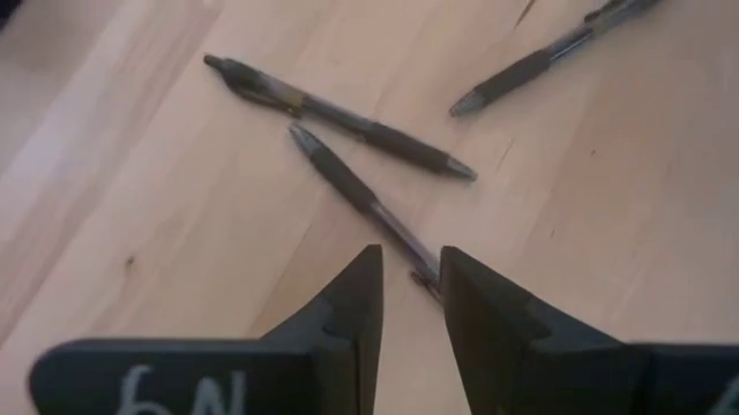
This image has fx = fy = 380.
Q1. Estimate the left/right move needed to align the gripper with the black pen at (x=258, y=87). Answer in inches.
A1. Left 2.5 in

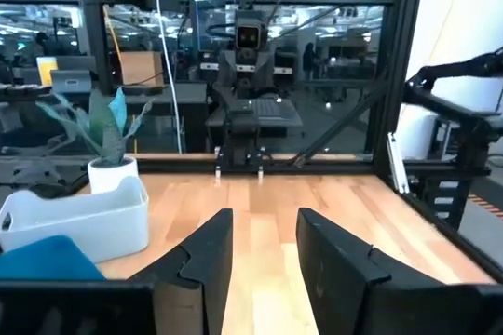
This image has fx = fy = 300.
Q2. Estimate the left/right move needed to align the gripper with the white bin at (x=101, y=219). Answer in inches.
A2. Left 7.9 in

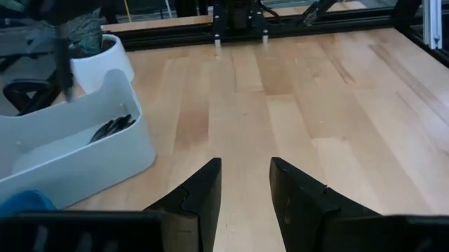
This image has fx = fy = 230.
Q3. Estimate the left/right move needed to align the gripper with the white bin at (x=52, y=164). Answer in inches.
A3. Left 6.9 in

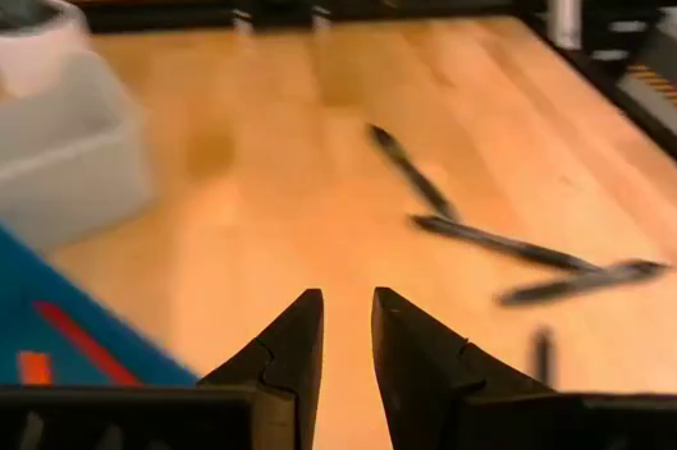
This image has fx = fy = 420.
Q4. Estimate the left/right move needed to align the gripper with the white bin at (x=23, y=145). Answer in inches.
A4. Left 10.6 in

